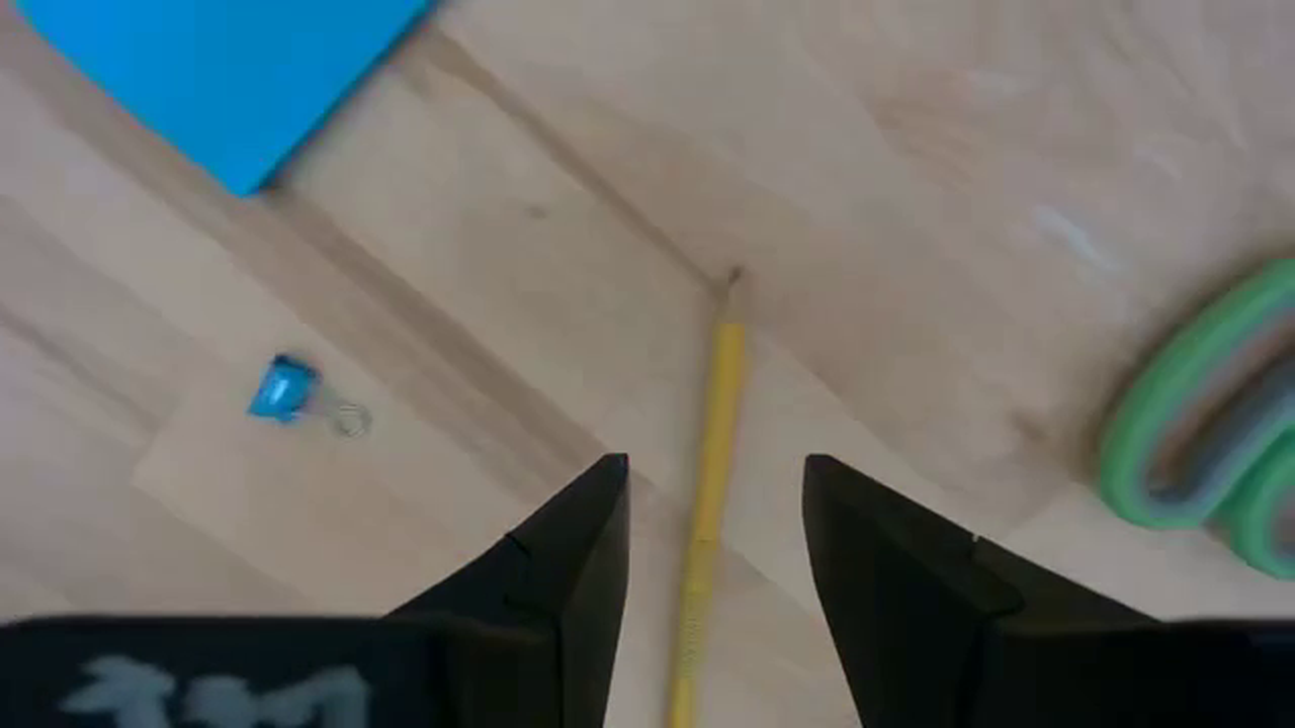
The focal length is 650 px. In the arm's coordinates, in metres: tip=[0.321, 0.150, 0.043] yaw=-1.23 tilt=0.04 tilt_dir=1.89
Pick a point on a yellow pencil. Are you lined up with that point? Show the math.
Yellow pencil: at (707, 470)
Where the gripper would land: (702, 371)
Offset right in the picture ≈ 0.002 m
Offset up in the picture ≈ -0.025 m
Picture right, in the arm's axes = (cos(yaw), sin(yaw)) = (cos(-1.23), sin(-1.23)) = (0.334, -0.942)
Picture up, in the arm's axes = (-sin(yaw), cos(yaw)) = (0.942, 0.334)
Move = offset right × picture right + offset up × picture up = 0.002 × (0.334, -0.942) + (-0.025) × (0.942, 0.334) = (-0.023, -0.010) m
New position = tip + move = (0.321, 0.150) + (-0.023, -0.010) = (0.298, 0.140) m
Distance to move = √((-0.023)² + (-0.010)²) = 0.025 m
Lined up (within 0.02 m)? 0.025 ≥ 0.02, so no
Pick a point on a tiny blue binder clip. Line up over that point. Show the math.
Tiny blue binder clip: at (290, 389)
Where the gripper would land: (702, 371)
Offset right in the picture ≈ -0.098 m
Offset up in the picture ≈ -0.004 m
Picture right, in the arm's axes = (cos(yaw), sin(yaw)) = (cos(-1.23), sin(-1.23)) = (0.334, -0.942)
Picture up, in the arm's axes = (-sin(yaw), cos(yaw)) = (0.942, 0.334)
Move = offset right × picture right + offset up × picture up = -0.098 × (0.334, -0.942) + (-0.004) × (0.942, 0.334) = (-0.037, 0.091) m
New position = tip + move = (0.321, 0.150) + (-0.037, 0.091) = (0.284, 0.241) m
Distance to move = √((-0.037)² + 0.091²) = 0.098 m
Already lined up (within 0.02 m)? 0.098 ≥ 0.02, so no
